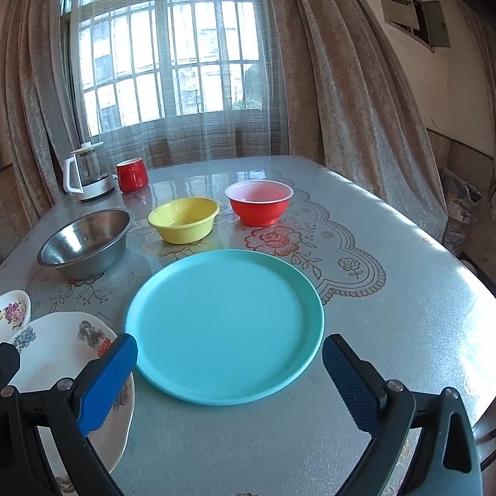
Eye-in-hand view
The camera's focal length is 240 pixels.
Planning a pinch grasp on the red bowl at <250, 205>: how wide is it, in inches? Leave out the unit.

3.6

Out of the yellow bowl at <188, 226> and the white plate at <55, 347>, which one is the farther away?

yellow bowl

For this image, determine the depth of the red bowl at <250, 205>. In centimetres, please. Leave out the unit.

34.8

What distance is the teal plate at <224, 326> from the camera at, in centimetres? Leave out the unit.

23.0

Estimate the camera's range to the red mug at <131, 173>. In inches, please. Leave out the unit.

22.3

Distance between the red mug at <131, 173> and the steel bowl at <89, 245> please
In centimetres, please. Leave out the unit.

29.6

